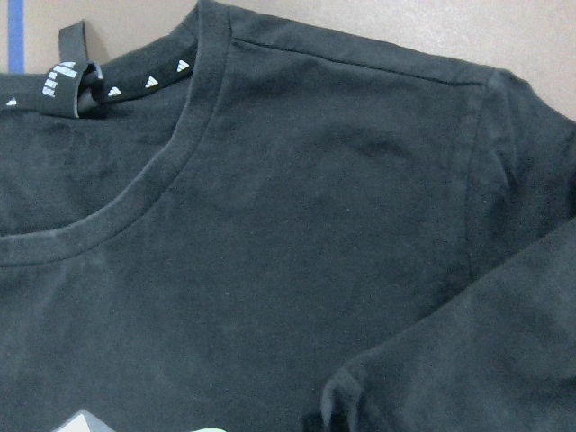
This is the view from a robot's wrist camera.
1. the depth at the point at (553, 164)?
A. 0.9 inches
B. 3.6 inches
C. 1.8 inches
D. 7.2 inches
D. 7.2 inches
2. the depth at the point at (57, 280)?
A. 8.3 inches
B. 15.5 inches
A. 8.3 inches
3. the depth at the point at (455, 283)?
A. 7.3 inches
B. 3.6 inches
A. 7.3 inches
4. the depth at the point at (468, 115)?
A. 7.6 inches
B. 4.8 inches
A. 7.6 inches
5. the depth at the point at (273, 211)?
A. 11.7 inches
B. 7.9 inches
B. 7.9 inches
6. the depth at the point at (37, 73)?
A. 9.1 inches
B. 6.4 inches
A. 9.1 inches
